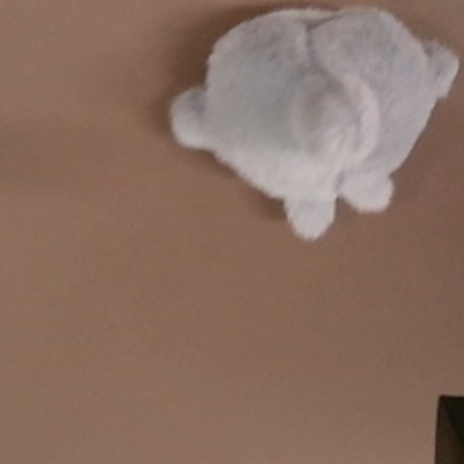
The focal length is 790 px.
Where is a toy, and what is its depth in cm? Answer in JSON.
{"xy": [317, 102], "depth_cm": 29.5}
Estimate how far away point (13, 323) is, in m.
0.376
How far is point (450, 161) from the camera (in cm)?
38.0
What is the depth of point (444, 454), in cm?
14.4
